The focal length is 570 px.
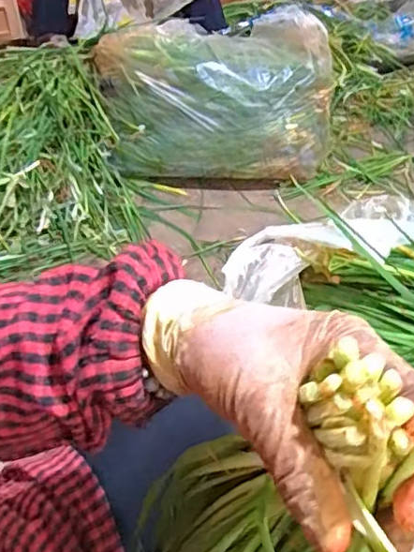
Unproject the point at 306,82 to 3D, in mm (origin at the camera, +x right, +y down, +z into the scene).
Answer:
(240, -467, 1319)

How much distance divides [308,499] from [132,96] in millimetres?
1198

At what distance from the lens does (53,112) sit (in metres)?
1.328

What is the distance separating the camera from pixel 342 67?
1.740 metres

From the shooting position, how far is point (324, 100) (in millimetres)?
1349

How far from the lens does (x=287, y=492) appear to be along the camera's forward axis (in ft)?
0.755

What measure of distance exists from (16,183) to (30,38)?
69.1cm

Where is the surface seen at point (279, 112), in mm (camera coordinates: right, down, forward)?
(172, -388, 1307)

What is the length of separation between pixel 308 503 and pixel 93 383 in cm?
11.9

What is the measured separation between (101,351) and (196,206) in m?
1.130

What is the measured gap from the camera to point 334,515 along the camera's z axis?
0.733 feet

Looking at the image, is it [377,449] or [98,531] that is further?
[98,531]

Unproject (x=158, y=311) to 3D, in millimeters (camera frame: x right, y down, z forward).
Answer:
(-23, 17, 287)

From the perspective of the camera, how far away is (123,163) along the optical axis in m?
1.356

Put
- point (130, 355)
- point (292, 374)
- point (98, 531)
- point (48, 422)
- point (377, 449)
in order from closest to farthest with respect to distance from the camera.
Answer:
point (377, 449), point (292, 374), point (130, 355), point (48, 422), point (98, 531)

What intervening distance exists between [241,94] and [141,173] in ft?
1.018

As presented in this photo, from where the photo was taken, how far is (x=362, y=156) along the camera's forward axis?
157.2cm

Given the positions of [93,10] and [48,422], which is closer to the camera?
[48,422]

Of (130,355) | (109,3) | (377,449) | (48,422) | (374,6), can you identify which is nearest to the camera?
(377,449)

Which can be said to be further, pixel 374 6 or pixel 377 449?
pixel 374 6

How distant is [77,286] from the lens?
308mm

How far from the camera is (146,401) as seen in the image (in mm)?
301

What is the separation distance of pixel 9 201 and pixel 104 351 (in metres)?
1.045
